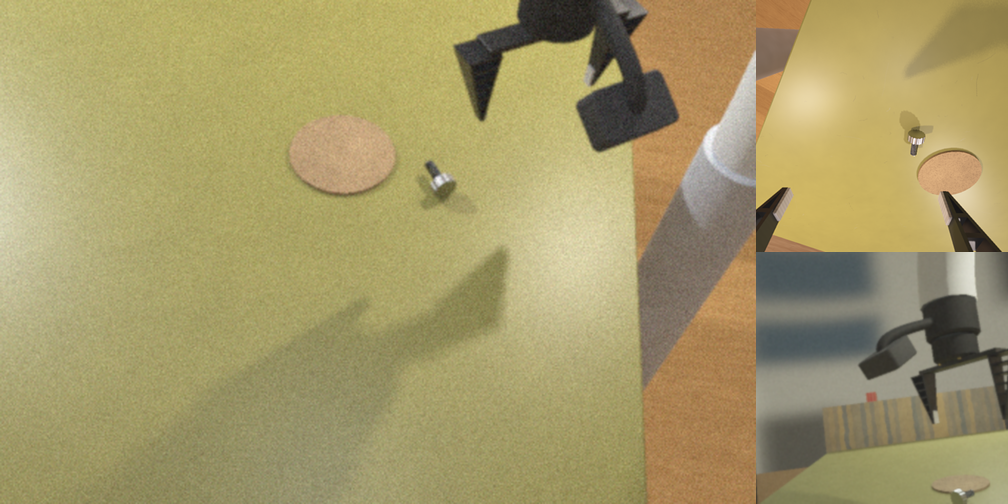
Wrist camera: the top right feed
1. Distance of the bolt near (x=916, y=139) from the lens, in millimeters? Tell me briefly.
From the lens, the bolt near (x=916, y=139) is about 211 mm away.
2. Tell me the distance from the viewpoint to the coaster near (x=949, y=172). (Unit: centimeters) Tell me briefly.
From where the picture was taken, the coaster near (x=949, y=172) is about 26.6 cm away.
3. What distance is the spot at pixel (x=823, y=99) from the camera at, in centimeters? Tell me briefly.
The distance from the camera to the spot at pixel (x=823, y=99) is 20.9 cm.
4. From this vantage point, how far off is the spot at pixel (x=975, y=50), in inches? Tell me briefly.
Measured from the camera, the spot at pixel (x=975, y=50) is 7.0 in away.
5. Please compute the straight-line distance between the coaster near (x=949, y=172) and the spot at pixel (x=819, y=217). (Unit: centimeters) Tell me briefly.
distance from the coaster near (x=949, y=172) to the spot at pixel (x=819, y=217) is roughly 29.0 cm
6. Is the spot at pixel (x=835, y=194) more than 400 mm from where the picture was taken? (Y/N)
N
